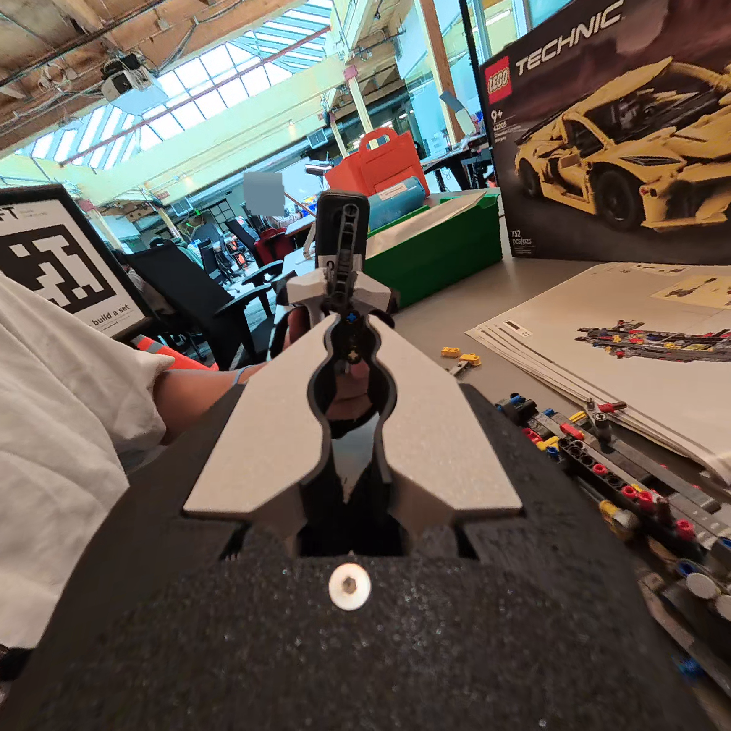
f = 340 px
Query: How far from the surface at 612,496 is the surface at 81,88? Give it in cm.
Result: 569 centimetres.
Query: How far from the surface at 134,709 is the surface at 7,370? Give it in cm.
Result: 34 centimetres.
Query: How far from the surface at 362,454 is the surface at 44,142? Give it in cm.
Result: 699 centimetres.
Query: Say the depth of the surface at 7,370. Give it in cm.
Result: 26 centimetres.
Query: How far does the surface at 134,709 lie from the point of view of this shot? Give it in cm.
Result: 4 centimetres.
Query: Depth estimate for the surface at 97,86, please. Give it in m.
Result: 3.54 metres.
